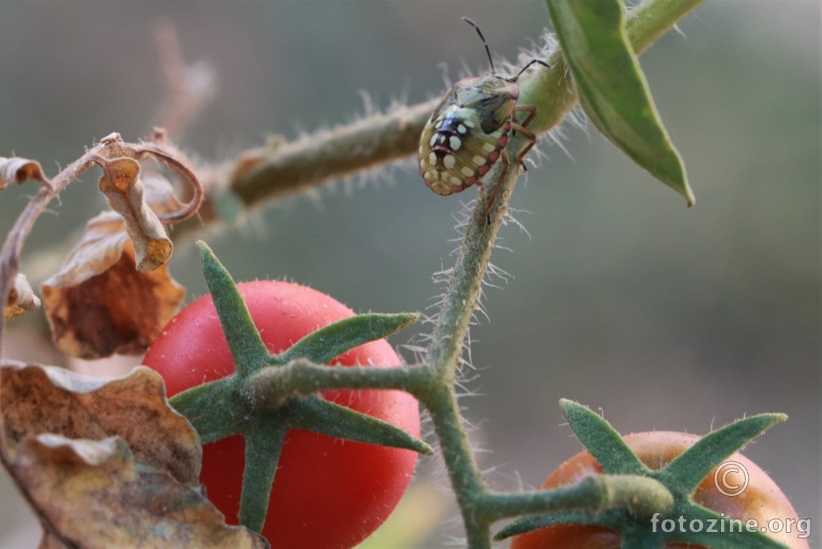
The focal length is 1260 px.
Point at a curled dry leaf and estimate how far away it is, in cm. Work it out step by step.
Pixel: (107, 296)
Opposite edges: (103, 356), (112, 211)
Size in pixels = √((112 − 103)² + (356 − 211)²) = 145 px
Physical size ≈ 1.5 cm
Depth = focal length × physical size / size in pixels = 1260 × 1.5 / 145 = 13.0 cm
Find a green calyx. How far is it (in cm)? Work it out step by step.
Pixel: (282, 389)
Opposite edges: (169, 399), (431, 448)
Size in pixels = √((431 − 169)² + (448 − 399)²) = 267 px
Physical size ≈ 2.2 cm
Depth = focal length × physical size / size in pixels = 1260 × 2.2 / 267 = 10.4 cm
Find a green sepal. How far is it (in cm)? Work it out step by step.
Pixel: (592, 503)
Opposite edges: (494, 536), (666, 489)
Size in pixels = √((666 − 494)² + (536 − 489)²) = 178 px
Physical size ≈ 1.4 cm
Depth = focal length × physical size / size in pixels = 1260 × 1.4 / 178 = 9.9 cm
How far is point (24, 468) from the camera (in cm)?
9.4
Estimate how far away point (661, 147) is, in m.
0.096
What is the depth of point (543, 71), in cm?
13.3
